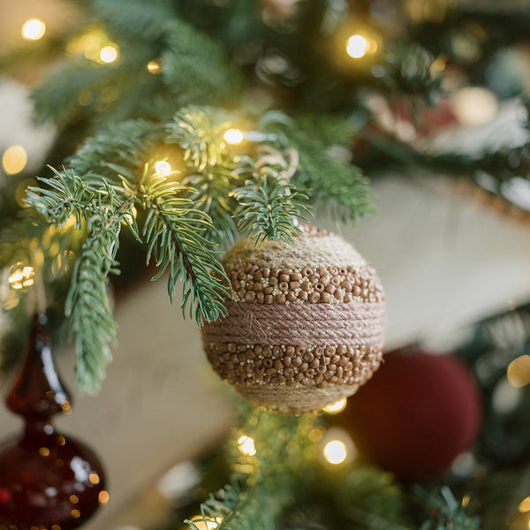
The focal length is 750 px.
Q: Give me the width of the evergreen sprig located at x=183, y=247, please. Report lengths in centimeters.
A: About 2.8 cm.
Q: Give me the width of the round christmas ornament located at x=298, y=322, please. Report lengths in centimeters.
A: About 7.6 cm.
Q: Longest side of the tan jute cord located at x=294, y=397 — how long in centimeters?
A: About 5.1 cm.
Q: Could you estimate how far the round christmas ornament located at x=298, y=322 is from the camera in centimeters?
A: About 30.2 cm.
